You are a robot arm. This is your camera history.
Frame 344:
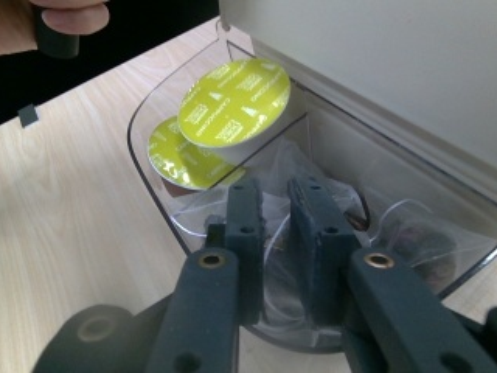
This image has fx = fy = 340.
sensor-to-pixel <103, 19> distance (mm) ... 208
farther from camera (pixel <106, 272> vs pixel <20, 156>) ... pixel <20, 156>
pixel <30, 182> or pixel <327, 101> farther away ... pixel <30, 182>
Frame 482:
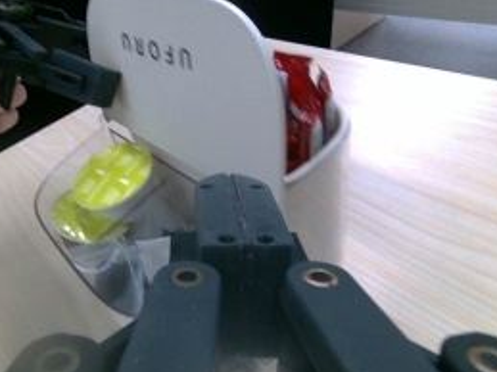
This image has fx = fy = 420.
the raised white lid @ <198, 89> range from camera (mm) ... 189
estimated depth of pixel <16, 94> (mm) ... 281
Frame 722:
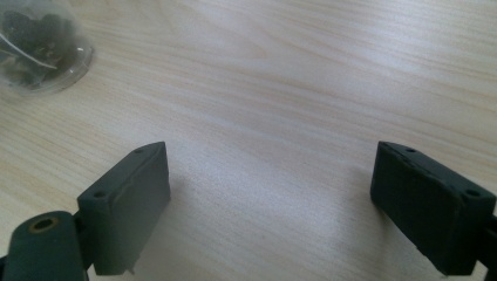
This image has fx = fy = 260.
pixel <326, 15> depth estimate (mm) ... 158
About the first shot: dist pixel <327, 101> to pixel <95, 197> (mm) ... 240
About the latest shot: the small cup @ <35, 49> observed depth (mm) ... 117
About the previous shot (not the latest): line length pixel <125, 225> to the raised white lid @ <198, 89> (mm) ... 103
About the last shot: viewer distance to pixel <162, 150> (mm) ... 86
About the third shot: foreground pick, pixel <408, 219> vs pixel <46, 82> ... pixel <408, 219>
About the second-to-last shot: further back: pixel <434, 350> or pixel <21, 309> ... pixel <21, 309>
